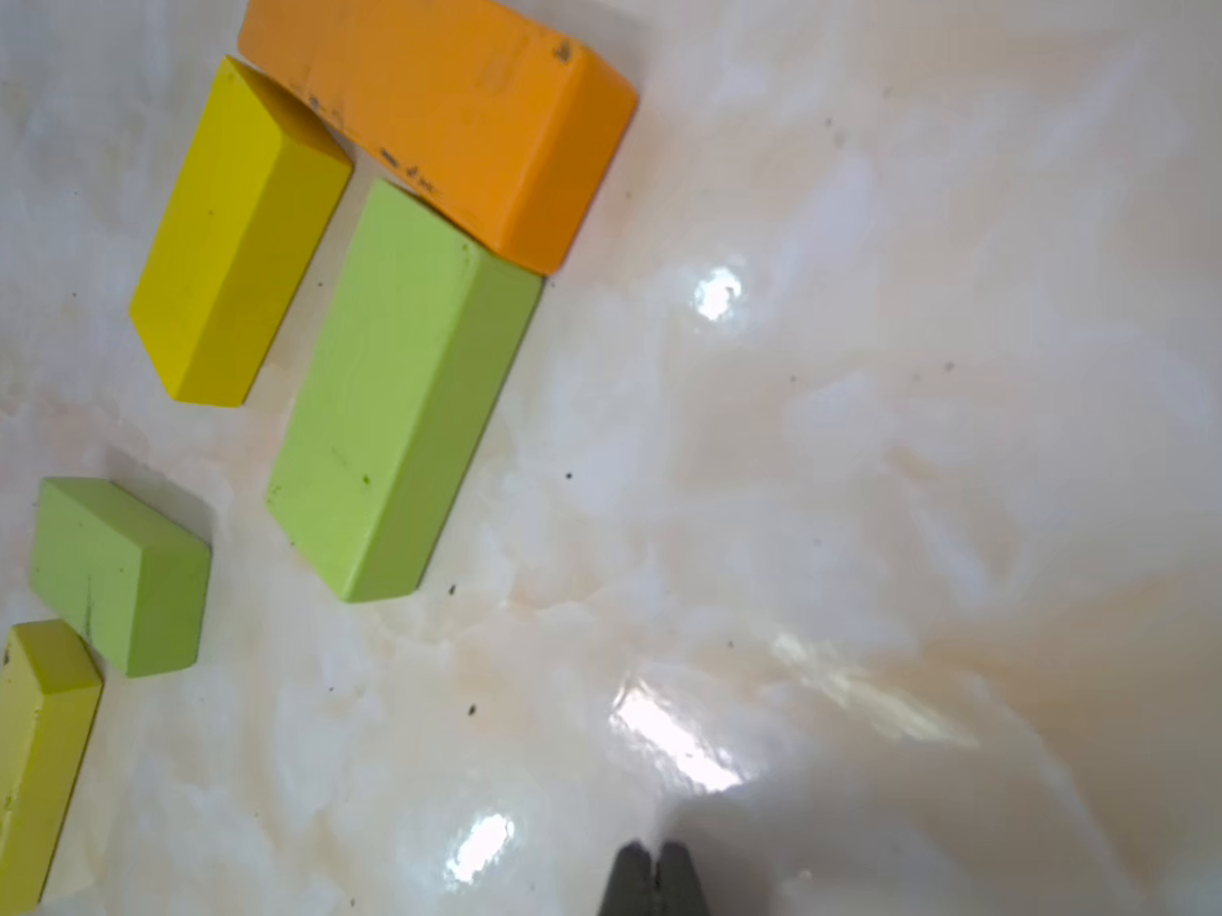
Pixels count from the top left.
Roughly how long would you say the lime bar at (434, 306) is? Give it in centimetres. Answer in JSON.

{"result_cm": 5.9}

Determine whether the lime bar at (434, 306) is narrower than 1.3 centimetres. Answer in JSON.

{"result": false}

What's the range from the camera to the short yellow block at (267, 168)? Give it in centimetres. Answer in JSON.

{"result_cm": 12.5}

